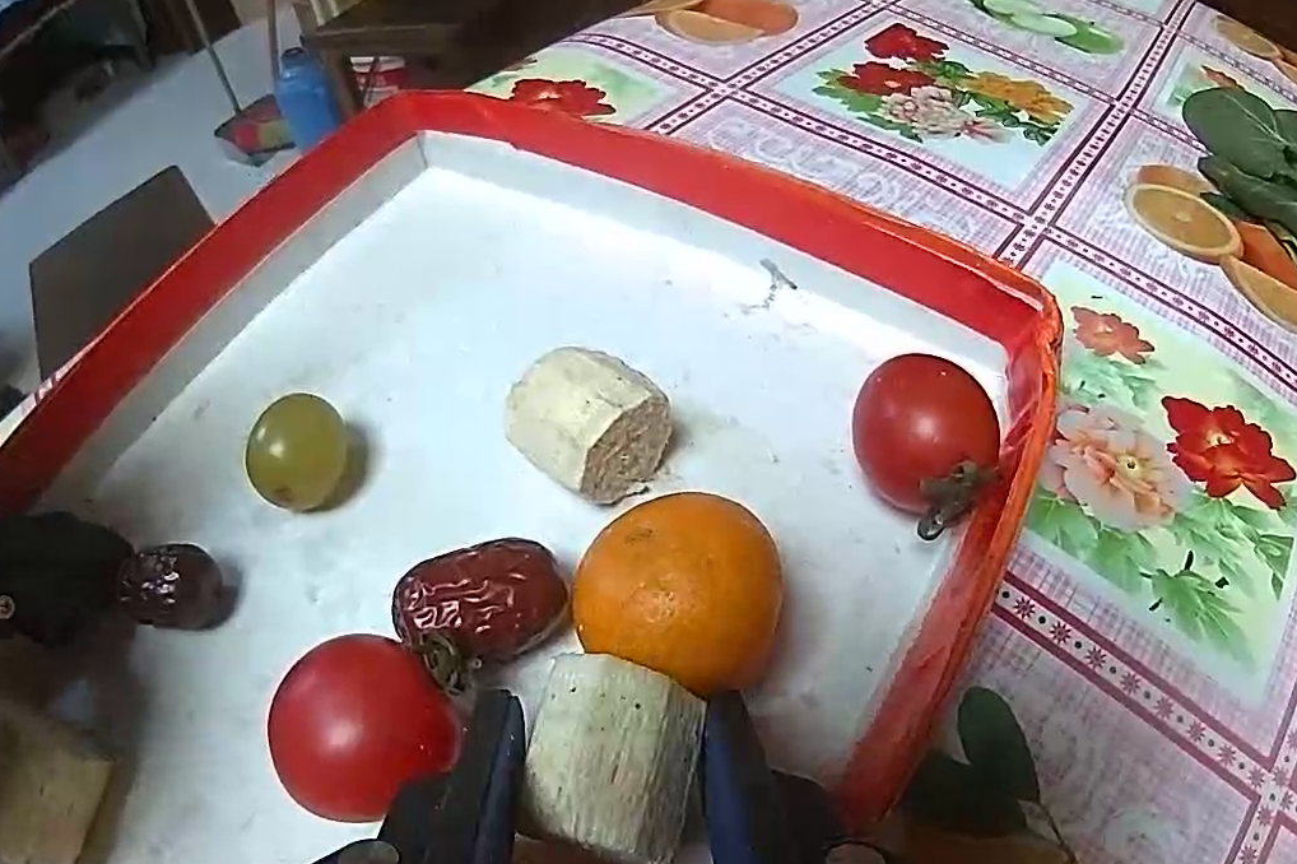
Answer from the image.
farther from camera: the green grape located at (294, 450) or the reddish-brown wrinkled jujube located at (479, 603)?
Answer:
the green grape
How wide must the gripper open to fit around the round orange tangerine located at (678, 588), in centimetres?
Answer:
3.3 cm
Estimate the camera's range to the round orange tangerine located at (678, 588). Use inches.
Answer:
4.6 in
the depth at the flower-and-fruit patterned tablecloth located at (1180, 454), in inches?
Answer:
5.9 in
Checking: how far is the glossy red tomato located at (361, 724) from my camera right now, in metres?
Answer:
0.113 m
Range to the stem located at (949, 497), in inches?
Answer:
5.2 in
